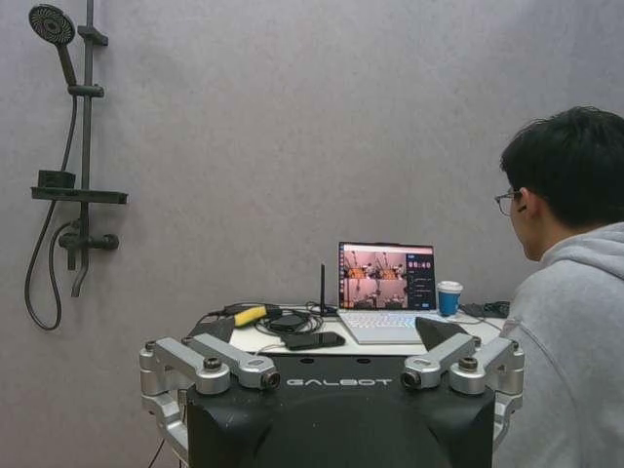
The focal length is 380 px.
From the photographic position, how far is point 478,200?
1489 millimetres

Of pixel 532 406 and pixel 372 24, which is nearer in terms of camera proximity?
pixel 532 406

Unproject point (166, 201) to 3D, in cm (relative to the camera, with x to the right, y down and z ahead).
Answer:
(-52.0, -13.0, 139.4)

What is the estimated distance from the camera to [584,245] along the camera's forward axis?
0.53m

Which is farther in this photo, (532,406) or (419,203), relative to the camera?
(419,203)

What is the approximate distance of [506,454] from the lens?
17.85 inches

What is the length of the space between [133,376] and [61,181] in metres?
0.74

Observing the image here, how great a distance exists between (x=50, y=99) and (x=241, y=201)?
2.484 ft

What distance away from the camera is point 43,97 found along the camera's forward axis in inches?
52.58

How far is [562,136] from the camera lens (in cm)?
58.7

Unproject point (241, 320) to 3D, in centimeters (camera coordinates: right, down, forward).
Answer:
(-19.2, 24.0, 109.5)

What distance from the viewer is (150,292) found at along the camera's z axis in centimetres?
141.0

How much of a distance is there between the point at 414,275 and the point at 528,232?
0.66m

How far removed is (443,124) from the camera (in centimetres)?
145.9

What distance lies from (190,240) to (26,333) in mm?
685

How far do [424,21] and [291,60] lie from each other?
1.733 feet

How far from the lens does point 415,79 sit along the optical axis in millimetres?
1439

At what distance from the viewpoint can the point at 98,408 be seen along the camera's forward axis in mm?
1419

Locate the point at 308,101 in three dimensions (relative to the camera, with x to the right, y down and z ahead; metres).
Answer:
(0.001, -0.500, 1.413)

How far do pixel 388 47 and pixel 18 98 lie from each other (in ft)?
4.41

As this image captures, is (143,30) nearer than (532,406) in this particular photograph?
No
